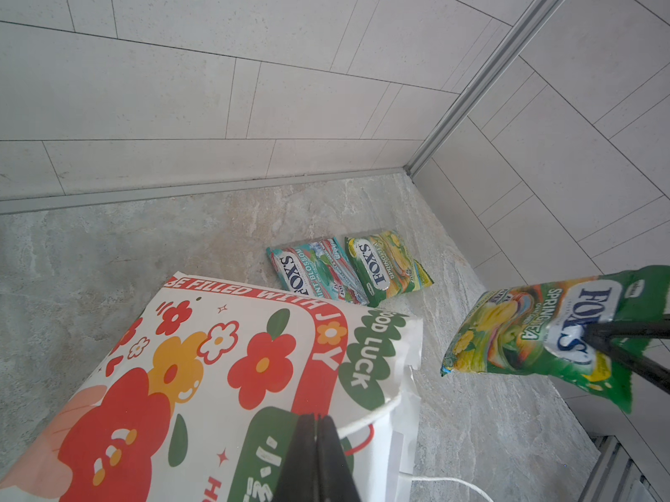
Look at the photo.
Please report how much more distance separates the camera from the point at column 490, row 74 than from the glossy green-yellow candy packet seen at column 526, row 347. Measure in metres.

0.407 meters.

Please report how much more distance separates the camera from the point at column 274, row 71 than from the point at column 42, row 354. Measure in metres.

0.152 meters.

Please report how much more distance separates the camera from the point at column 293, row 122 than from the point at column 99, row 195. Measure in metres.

0.126 meters.

